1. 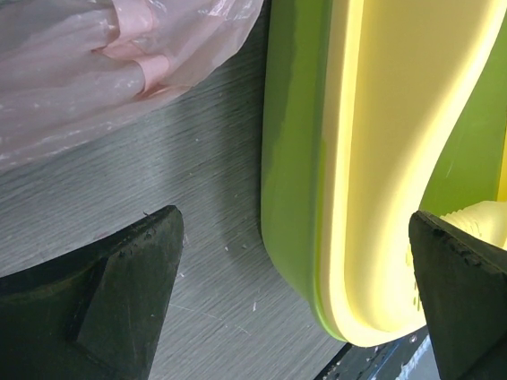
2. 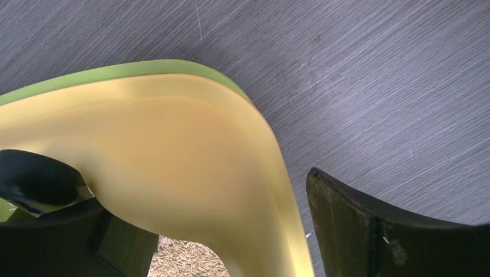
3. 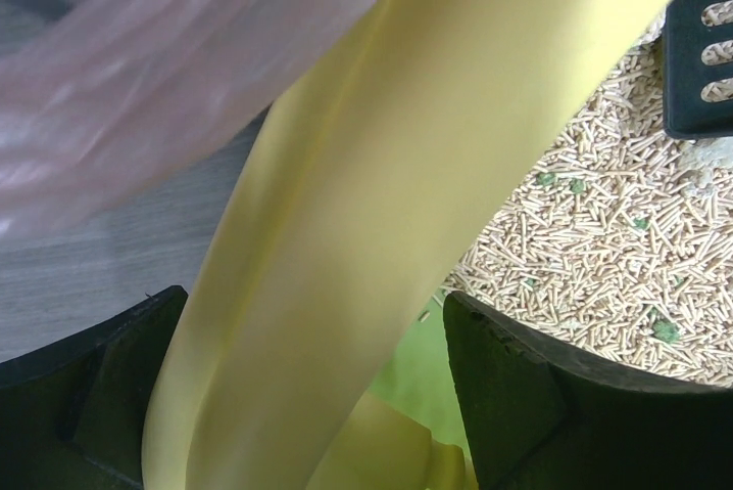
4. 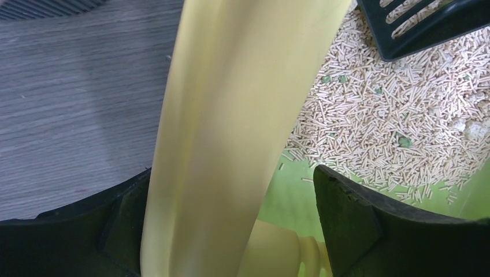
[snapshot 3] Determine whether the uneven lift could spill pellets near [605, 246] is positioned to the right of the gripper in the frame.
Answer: Yes.
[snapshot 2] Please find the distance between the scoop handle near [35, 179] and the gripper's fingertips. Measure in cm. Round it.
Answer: The fingertips are 9 cm from the scoop handle near [35, 179].
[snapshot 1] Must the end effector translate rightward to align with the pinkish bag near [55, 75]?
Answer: No.
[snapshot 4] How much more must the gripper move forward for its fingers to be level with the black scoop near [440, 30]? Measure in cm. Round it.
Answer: Close to 7 cm.
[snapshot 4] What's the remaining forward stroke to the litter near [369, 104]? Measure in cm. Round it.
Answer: Approximately 5 cm.
